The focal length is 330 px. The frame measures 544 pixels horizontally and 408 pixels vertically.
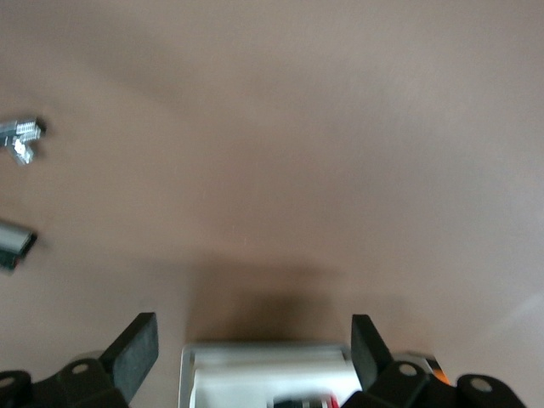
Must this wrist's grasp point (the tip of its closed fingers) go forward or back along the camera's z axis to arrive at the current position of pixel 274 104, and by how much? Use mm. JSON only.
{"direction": "forward", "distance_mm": 163}

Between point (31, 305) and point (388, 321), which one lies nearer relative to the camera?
point (31, 305)

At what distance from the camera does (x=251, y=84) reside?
315 millimetres

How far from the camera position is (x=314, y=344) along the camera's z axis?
1.826 feet

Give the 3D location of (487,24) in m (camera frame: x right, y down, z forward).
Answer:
(0.202, -0.174, 0.310)

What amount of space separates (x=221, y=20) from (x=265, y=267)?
0.293 metres

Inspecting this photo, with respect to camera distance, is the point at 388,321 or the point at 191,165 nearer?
the point at 191,165

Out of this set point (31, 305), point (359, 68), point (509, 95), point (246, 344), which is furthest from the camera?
point (246, 344)

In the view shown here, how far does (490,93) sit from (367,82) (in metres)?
0.140

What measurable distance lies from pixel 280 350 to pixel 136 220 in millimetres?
320

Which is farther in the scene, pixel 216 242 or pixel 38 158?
pixel 216 242

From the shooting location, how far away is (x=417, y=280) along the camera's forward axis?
497 millimetres

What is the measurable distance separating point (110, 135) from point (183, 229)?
131mm

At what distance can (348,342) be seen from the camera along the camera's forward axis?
0.564 meters

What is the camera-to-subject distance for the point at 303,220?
0.410 m

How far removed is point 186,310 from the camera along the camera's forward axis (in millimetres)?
472

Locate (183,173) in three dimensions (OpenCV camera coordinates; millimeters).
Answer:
(-99, -37, 356)

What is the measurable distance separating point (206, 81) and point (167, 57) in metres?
0.039

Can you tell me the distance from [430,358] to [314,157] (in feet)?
1.639

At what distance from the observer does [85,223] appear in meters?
0.375

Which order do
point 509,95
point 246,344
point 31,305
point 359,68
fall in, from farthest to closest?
1. point 246,344
2. point 31,305
3. point 509,95
4. point 359,68

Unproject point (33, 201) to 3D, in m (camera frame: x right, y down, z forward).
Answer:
(-0.260, -0.007, 0.352)

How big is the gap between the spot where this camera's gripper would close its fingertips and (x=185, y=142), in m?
0.231

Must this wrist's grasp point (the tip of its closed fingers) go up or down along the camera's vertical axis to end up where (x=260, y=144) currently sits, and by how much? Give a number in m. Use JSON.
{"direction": "up", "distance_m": 0.129}

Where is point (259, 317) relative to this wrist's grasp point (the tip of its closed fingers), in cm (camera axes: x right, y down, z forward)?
(-1.2, 10.5, 33.6)

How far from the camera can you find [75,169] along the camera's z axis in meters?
0.339

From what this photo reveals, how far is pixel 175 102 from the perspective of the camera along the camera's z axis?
12.42 inches
